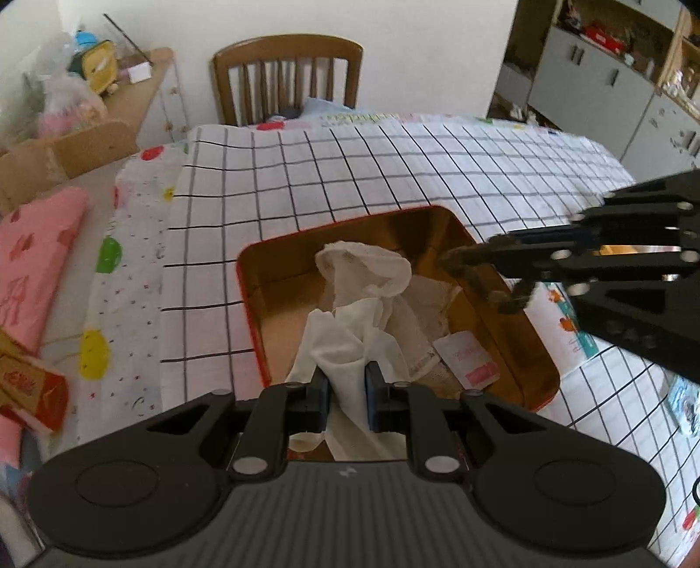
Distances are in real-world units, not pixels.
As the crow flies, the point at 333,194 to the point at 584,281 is 30 cm.
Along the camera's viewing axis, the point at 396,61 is 99 cm out.
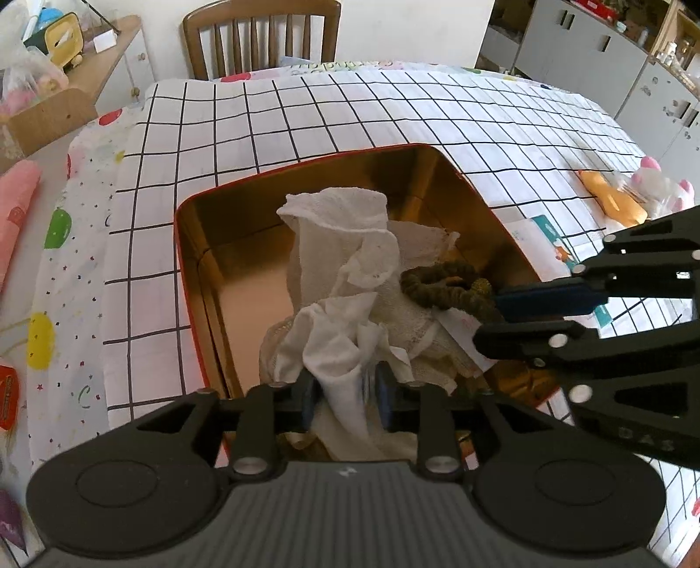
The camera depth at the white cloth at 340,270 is 16 cm.
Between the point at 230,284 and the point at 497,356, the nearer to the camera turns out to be the point at 497,356.
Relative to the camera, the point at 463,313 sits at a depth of 18 cm.
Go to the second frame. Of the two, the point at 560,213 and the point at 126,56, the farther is the point at 126,56.
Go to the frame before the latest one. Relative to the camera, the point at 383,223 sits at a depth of 27 cm.
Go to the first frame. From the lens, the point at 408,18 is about 84 cm away.
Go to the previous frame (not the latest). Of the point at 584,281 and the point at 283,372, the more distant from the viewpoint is the point at 283,372.
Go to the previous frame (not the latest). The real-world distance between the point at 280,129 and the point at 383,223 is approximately 29 cm.
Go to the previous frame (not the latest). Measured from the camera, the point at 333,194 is 36 cm away.
